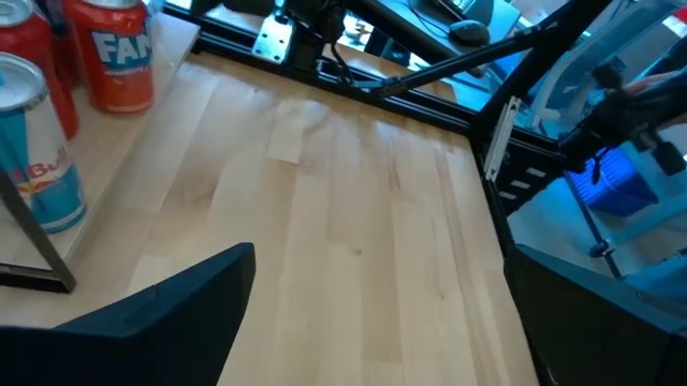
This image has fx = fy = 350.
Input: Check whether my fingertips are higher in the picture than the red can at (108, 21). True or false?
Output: False.
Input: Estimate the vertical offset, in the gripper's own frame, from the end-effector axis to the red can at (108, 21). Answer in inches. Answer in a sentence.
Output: The gripper's vertical error to the red can at (108, 21), expressed in its own frame, is 3.7 inches up.
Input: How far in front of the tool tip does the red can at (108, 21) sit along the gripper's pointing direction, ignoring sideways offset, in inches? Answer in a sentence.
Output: The axial distance from the jaws to the red can at (108, 21) is 8.9 inches.
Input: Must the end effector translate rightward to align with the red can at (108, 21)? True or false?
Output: false
